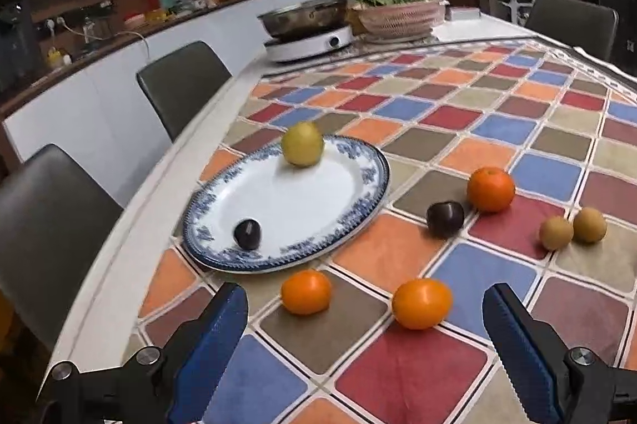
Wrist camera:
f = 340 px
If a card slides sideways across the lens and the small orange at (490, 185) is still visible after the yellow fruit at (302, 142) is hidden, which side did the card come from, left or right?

Left.

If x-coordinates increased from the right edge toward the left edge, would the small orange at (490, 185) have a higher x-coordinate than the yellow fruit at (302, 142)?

No.

